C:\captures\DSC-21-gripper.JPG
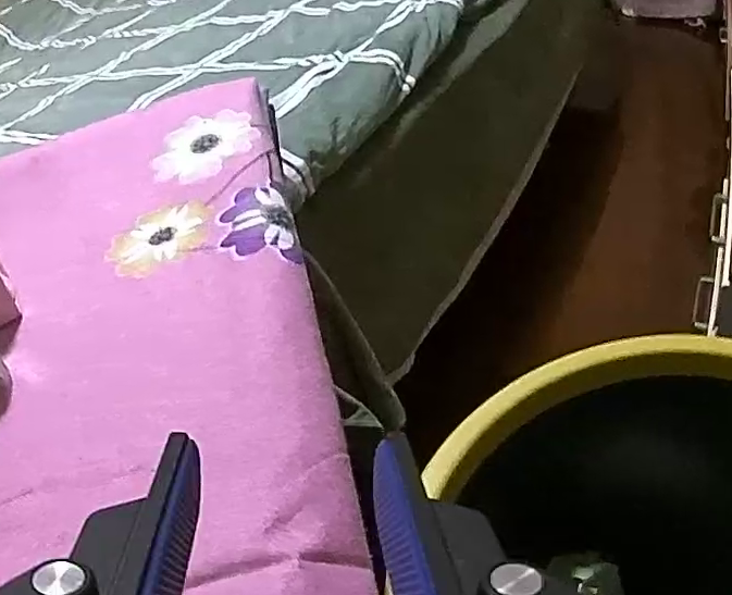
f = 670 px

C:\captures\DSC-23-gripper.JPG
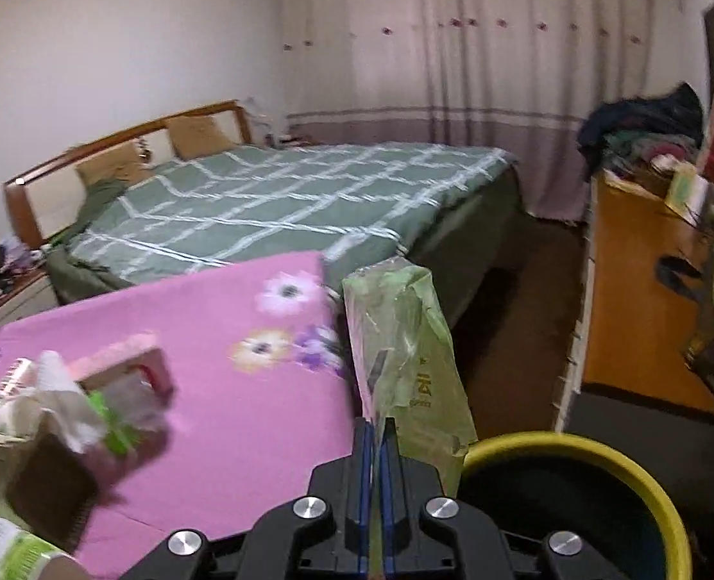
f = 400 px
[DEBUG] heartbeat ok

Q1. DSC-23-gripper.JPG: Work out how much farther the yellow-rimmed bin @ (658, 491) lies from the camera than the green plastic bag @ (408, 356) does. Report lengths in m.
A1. ~0.085 m

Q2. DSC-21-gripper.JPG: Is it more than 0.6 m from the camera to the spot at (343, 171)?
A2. yep

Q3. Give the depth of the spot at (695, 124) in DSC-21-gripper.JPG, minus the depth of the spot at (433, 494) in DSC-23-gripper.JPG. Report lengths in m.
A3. 1.776 m

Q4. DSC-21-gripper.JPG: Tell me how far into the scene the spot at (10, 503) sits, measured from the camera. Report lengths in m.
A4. ~0.230 m

